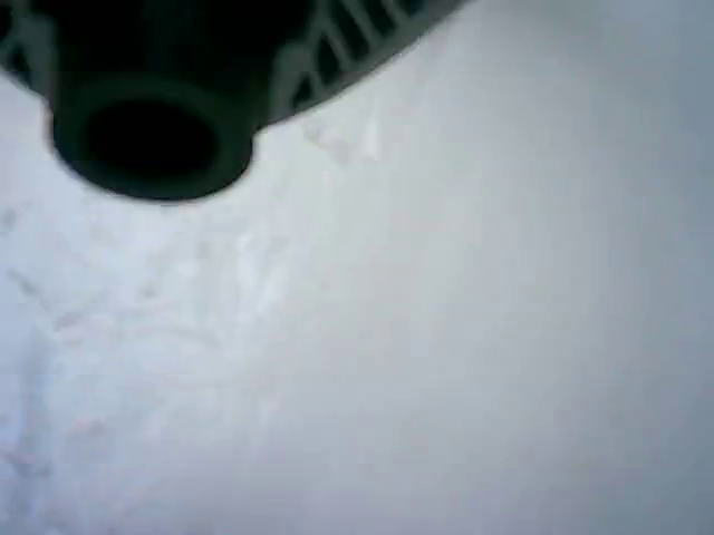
camera depth of pixel (579, 516) (millimetres)	266
camera depth of pixel (652, 217) (millimetres)	204
pixel (573, 331) or pixel (613, 85) farther away	pixel (573, 331)
pixel (652, 217) to pixel (579, 516) straight line (millimetres)	164
estimated 3D distance, pixel (548, 363) to pixel (573, 331) (millimetres)	19
true distance pixel (613, 85) to pixel (602, 395) (millimetres)	139
depth reading for pixel (548, 363) (millimetres)	231
